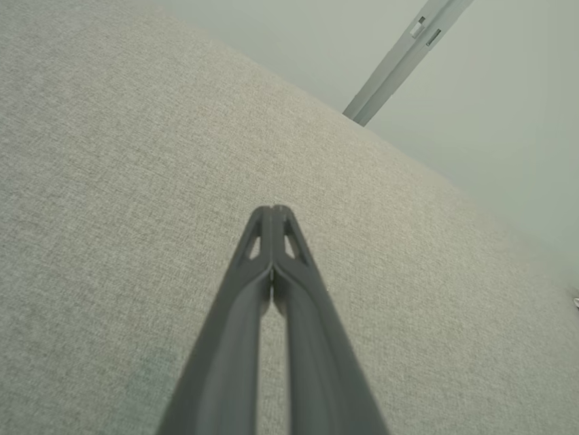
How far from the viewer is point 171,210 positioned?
182 millimetres

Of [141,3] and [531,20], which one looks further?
[531,20]

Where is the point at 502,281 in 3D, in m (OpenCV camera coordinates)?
(0.209, 0.063, 0.342)

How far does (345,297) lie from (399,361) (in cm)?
4.8

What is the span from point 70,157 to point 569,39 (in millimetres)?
828

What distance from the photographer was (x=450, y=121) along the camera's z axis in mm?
750

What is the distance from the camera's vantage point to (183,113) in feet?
0.779

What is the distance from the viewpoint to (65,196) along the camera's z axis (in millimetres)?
154

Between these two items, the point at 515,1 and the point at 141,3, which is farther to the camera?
the point at 515,1

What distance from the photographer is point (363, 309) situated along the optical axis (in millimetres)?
218

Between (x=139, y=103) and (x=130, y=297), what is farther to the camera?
(x=139, y=103)

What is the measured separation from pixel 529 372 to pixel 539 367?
21 mm

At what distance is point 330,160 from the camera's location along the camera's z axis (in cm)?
30.9

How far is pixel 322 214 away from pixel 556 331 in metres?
0.280

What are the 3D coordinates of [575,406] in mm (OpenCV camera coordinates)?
(231, 153, 280)

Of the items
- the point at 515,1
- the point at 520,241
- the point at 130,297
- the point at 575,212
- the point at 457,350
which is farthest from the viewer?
the point at 575,212

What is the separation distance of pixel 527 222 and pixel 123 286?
41.52 inches

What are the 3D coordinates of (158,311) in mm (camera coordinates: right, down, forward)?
(-60, 43, 150)

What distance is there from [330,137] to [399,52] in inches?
16.83

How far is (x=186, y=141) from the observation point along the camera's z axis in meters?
0.221

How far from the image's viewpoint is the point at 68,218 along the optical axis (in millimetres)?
149

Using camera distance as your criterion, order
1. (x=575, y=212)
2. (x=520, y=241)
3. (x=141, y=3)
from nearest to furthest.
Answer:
(x=141, y=3), (x=520, y=241), (x=575, y=212)

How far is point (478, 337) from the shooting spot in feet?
0.866
